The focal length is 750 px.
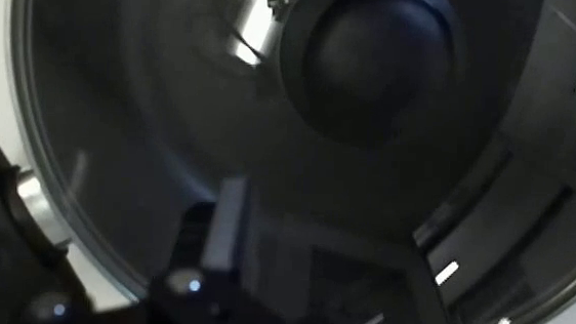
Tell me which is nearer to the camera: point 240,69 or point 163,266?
point 240,69

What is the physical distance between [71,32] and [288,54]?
0.283 feet

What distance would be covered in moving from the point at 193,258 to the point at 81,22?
157mm

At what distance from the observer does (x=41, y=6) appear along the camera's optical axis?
265 millimetres

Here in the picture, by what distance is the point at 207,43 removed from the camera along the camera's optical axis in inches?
10.41

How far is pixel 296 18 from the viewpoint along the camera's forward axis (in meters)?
0.232

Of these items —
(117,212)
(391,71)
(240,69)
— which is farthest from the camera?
(117,212)

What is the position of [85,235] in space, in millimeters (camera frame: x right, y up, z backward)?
(-75, -27, -286)

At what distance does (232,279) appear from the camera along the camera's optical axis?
124 mm

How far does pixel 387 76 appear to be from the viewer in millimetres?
221

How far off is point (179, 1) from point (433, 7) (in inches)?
3.56

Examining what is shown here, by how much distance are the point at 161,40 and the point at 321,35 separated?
0.070 metres

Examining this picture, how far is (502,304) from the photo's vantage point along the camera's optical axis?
30.0cm

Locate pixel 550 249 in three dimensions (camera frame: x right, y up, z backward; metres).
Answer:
(0.106, -0.035, -0.301)

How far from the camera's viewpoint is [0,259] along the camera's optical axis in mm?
289

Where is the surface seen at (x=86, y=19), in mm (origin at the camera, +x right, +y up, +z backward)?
(-71, 51, -267)

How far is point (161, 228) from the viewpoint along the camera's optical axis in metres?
0.296

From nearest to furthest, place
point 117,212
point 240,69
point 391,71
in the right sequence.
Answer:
1. point 391,71
2. point 240,69
3. point 117,212

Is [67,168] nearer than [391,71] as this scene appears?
No

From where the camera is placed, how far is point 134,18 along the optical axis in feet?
0.873

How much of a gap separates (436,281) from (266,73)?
0.127 metres

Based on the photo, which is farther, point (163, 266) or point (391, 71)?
point (163, 266)

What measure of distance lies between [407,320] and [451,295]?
0.022 metres
